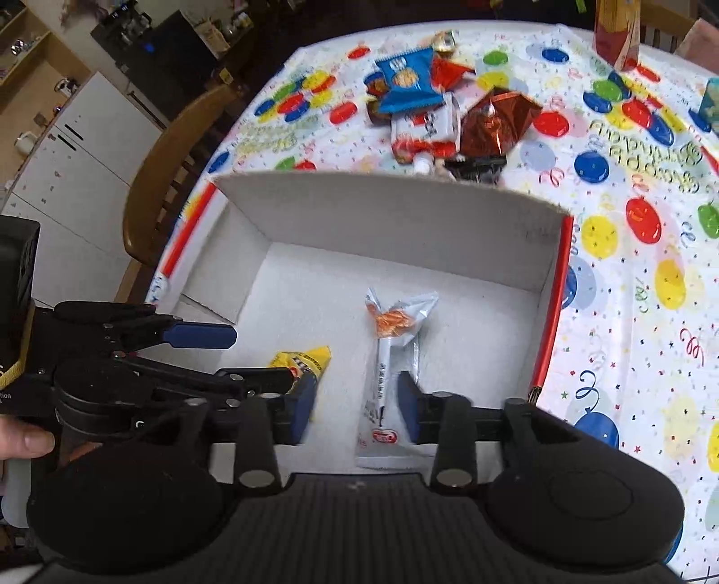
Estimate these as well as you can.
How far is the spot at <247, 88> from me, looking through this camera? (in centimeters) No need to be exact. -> The camera is 204 centimeters from the spot at <247, 88>.
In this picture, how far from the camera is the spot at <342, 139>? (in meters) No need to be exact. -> Roughly 0.38 meters from the viewpoint.
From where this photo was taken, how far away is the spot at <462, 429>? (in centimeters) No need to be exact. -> Its depth is about 7 centimeters.
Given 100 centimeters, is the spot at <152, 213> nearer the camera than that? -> yes
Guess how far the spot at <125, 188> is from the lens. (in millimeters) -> It's about 1535 millimeters away.
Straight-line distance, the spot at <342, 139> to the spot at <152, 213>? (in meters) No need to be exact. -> Roughly 0.41 meters in a straight line.
